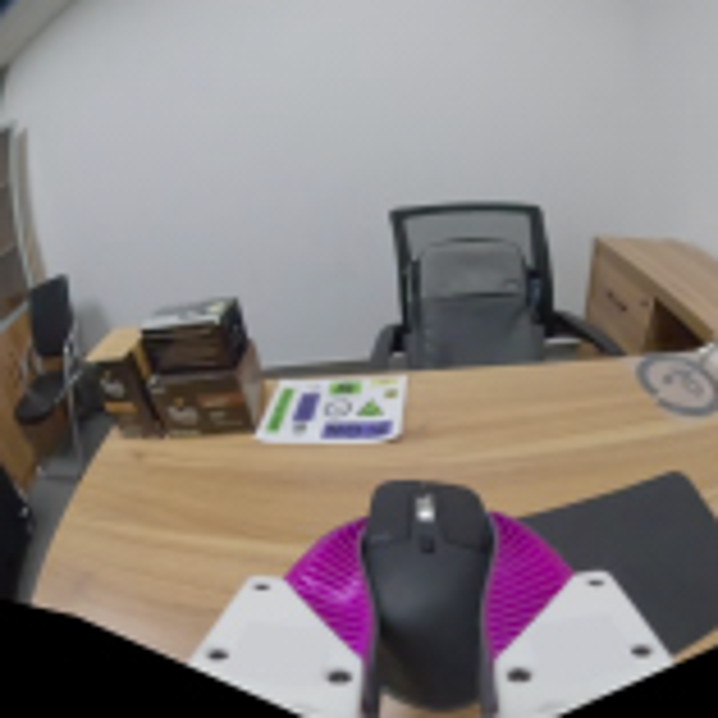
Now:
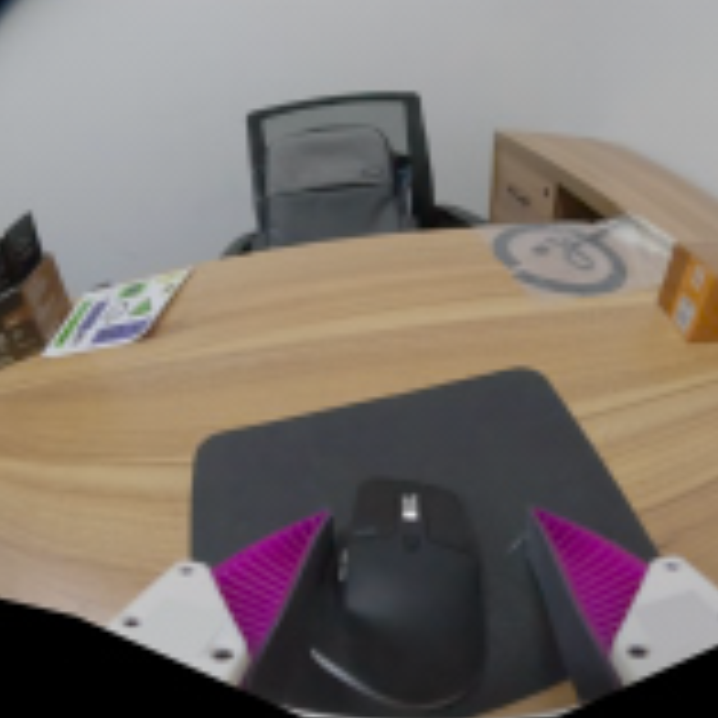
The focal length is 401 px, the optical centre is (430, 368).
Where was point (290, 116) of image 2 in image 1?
[431, 218]
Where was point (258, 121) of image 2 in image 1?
[400, 219]
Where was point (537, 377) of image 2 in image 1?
[684, 477]
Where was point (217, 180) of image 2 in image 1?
[330, 257]
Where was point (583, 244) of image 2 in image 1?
[693, 372]
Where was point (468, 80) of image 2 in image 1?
[564, 179]
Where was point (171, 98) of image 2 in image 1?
[284, 168]
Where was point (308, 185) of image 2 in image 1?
[456, 291]
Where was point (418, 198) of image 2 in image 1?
[542, 306]
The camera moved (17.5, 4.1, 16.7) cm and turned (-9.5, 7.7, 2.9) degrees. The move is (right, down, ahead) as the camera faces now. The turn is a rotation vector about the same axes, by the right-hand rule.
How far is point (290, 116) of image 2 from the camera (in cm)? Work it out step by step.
In image 1: (431, 218)
Lens distortion: too large to triangulate
Depth by eye ≈ 76.2 cm
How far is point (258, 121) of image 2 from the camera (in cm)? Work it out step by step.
In image 1: (400, 219)
Lens distortion: too large to triangulate
Depth by eye ≈ 74.1 cm
